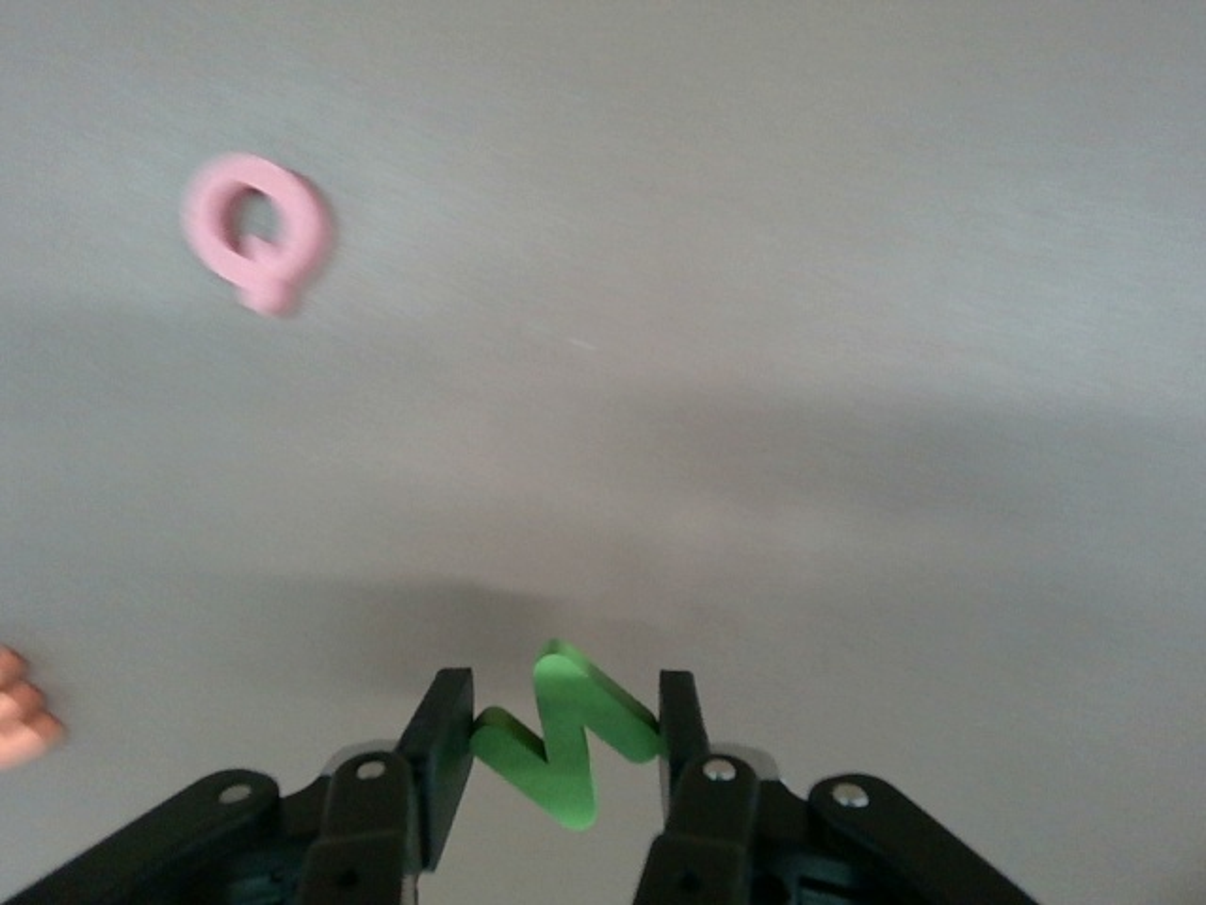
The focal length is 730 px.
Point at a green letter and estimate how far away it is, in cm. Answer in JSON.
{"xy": [566, 734], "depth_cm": 15.1}
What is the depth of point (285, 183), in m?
0.186
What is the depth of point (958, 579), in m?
0.210
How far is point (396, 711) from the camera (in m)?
0.220
